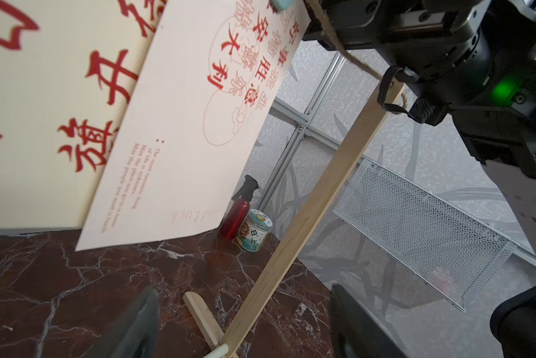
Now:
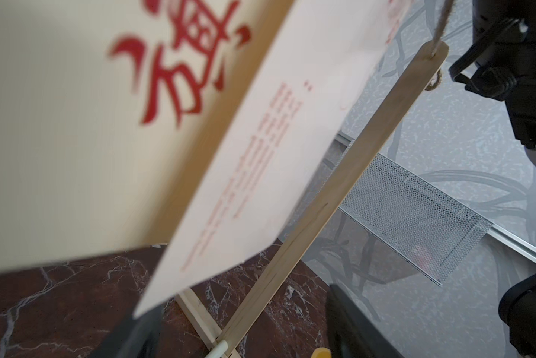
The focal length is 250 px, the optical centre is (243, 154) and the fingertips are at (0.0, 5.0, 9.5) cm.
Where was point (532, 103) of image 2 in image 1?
[471, 124]
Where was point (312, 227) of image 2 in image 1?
[296, 240]
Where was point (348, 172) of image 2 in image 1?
[324, 190]
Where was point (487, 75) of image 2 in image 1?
[417, 105]
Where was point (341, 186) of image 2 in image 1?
[319, 202]
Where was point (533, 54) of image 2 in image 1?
[447, 87]
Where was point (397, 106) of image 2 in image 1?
[364, 129]
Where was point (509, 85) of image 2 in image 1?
[428, 113]
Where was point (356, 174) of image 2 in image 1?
[332, 189]
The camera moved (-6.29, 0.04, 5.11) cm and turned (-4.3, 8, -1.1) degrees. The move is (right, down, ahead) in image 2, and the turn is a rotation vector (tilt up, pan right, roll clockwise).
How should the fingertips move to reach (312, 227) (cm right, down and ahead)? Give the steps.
In image 1: (296, 240)
Lens distortion: small
With the camera's turn undone = (296, 240) rotated by (4.3, -8, 1.1) degrees = (258, 219)
Parallax in x = 258 - 312 = -54 px
Pixels from centre = 258 - 243 = 15 px
Depth = (focal length * move right - pixels from centre * move ahead) / parallax = (250 * (-6.29) - 15 * 5.11) / (-54) = (-1572.5 - 76.65) / (-54) = -1649.15 / (-54) = 30.5 cm
Right of the camera ≈ 8.5 cm
Down from the camera ≈ 8.3 cm
From the fingertips = (right, down, depth) - fingertips = (8.5, 8.3, 30.5) - (0.0, 5.0, 9.5) = (8.5, 3.3, 21.0) cm
Between the fingers? no
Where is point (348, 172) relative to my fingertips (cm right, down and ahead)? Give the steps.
In image 1: (324, 190)
Lens distortion: small
With the camera's turn undone = (324, 190) rotated by (4.3, -8, 1.1) degrees = (286, 171)
Parallax in x = 286 - 348 = -62 px
Pixels from centre = 286 - 243 = 43 px
Depth = (focal length * move right - pixels from centre * move ahead) / parallax = (250 * (-6.29) - 43 * 5.11) / (-62) = (-1572.5 - 219.73) / (-62) = -1792.23 / (-62) = 28.9 cm
Right of the camera ≈ 12.2 cm
Down from the camera ≈ 1.9 cm
From the fingertips = (right, down, depth) - fingertips = (12.2, 1.9, 28.9) - (0.0, 5.0, 9.5) = (12.2, -3.1, 19.4) cm
Between the fingers? no
